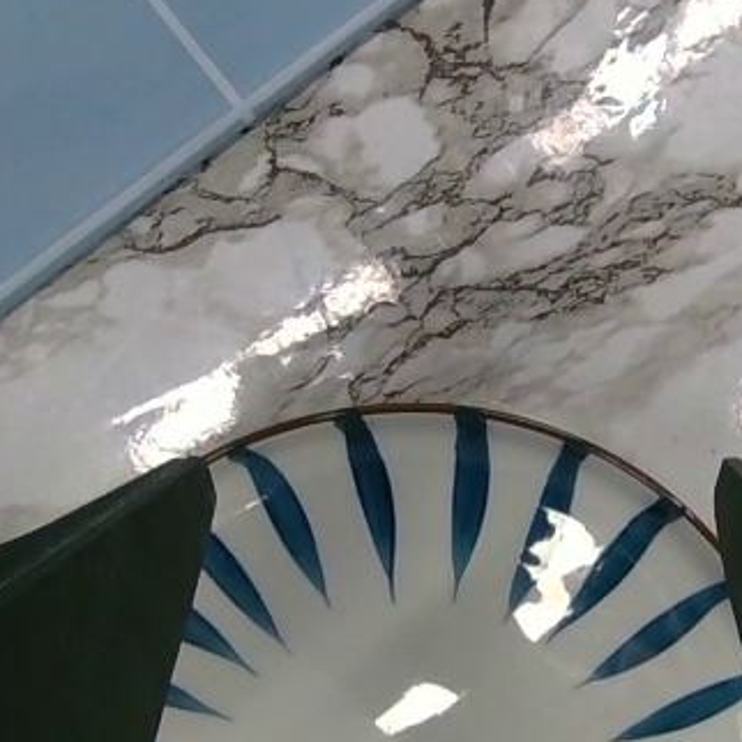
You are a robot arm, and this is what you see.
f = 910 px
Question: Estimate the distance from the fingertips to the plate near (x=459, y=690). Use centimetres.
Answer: 10.4

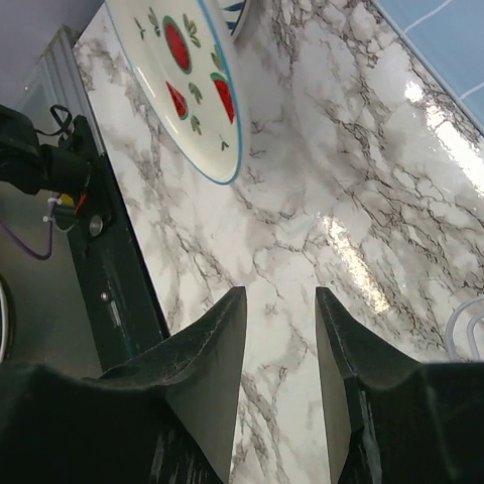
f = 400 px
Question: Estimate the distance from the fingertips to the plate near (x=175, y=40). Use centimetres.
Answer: 22.2

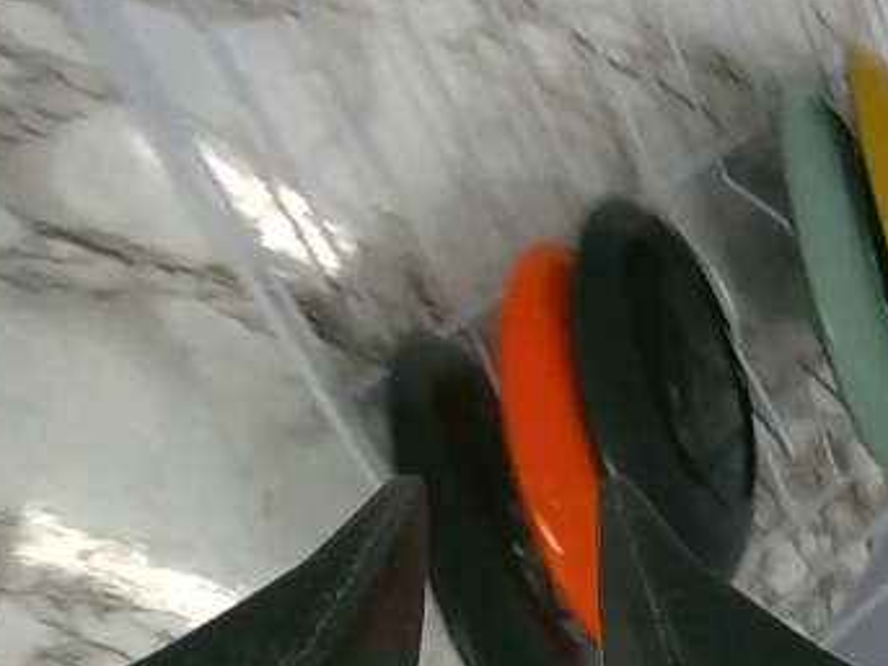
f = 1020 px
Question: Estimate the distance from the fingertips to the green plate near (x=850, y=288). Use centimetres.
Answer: 21.7

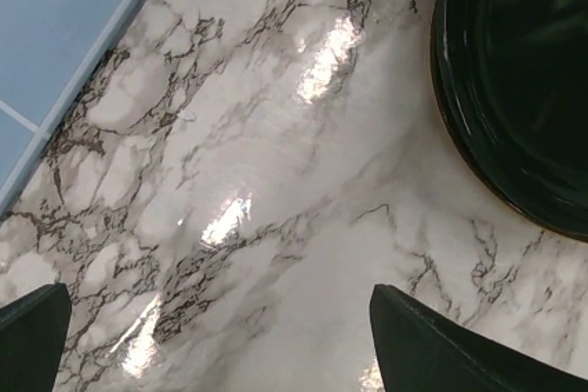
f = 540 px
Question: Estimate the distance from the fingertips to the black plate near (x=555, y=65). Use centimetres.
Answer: 16.6

